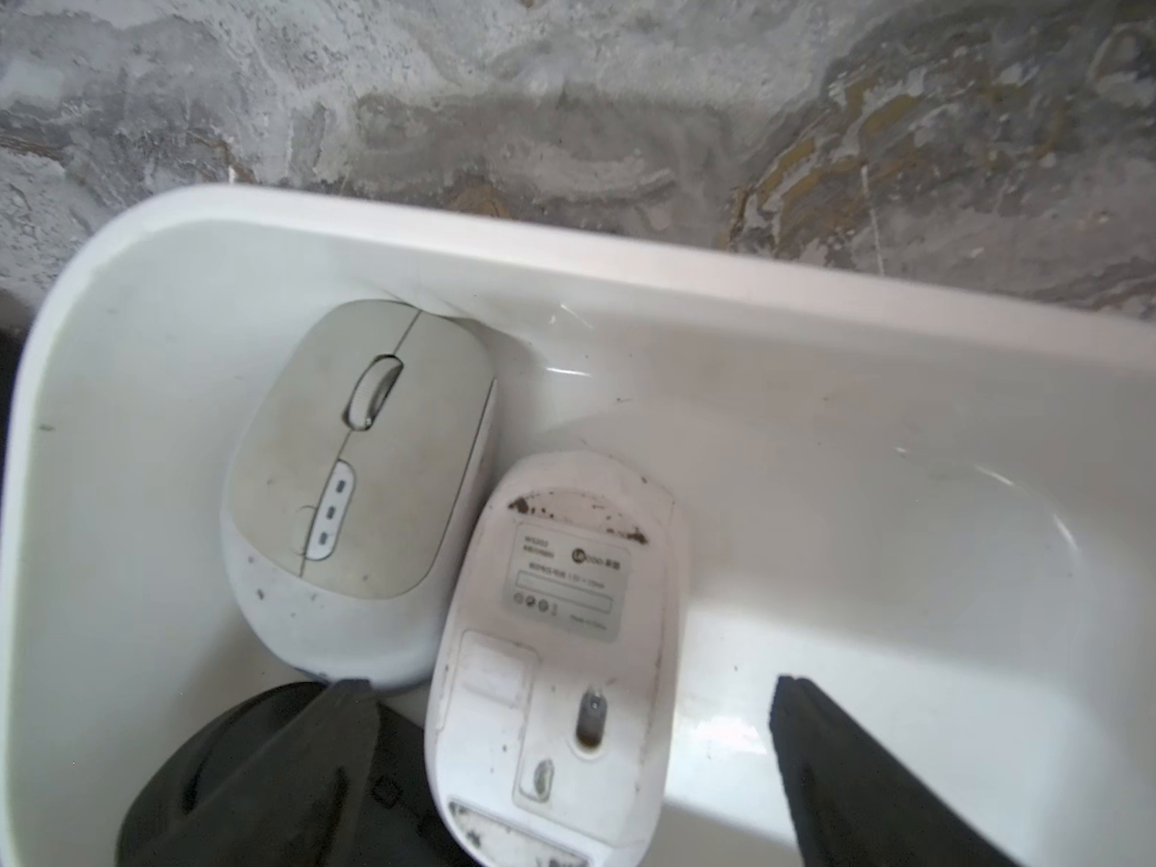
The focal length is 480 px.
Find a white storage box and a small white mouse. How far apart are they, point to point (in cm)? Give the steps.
White storage box: at (988, 492), depth ≈ 11.9 cm
Small white mouse: at (356, 482), depth ≈ 11.3 cm
Gap across the image ≈ 15.3 cm
Depth gap = 11.9 - 11.3 = 0.6 cm
Straight-line distance = sqrt(gap across the image^2 + depth gap^2) = sqrt(15.3^2 + 0.6^2) = 15.3 cm
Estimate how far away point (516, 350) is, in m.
0.14
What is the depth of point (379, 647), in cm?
12.4
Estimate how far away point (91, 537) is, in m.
0.10
